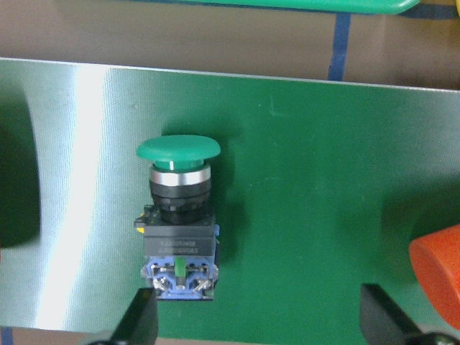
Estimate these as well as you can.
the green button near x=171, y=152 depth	14.7 cm
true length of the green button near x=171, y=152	3.8 cm
